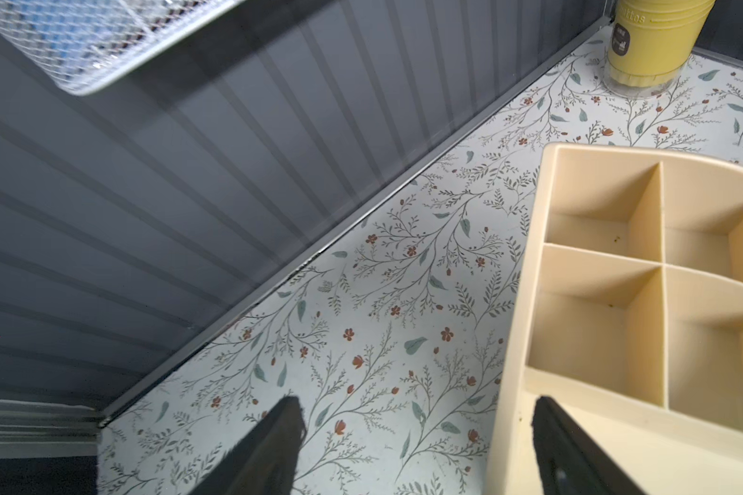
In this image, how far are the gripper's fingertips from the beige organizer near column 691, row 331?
158 mm away.
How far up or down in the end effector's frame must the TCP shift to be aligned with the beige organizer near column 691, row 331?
Shift 29 mm down.
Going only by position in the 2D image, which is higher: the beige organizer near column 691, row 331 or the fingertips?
The beige organizer near column 691, row 331 is higher in the 2D image.
